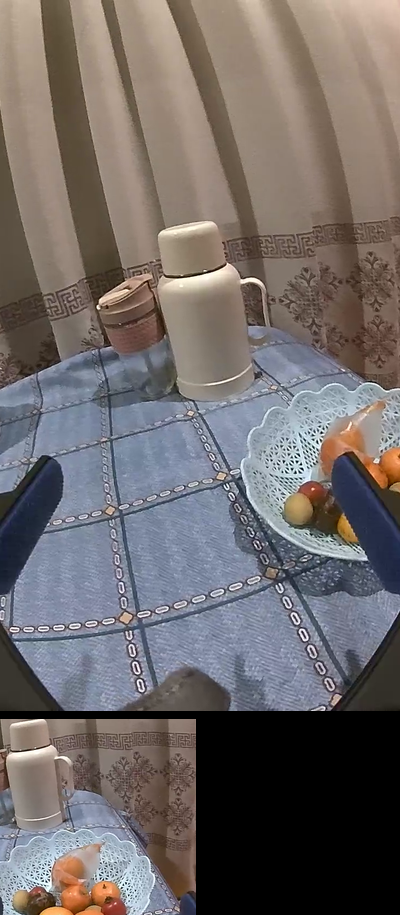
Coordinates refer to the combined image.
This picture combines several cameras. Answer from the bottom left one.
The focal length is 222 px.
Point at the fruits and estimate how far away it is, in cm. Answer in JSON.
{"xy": [72, 908], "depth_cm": 26.2}
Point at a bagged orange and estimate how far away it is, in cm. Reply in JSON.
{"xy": [74, 868], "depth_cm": 28.7}
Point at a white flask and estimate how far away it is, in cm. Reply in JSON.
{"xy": [34, 777], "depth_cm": 44.7}
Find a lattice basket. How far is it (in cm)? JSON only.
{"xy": [139, 870], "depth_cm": 29.9}
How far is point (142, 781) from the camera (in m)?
0.768
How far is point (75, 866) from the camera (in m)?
0.288
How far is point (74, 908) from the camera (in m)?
0.261
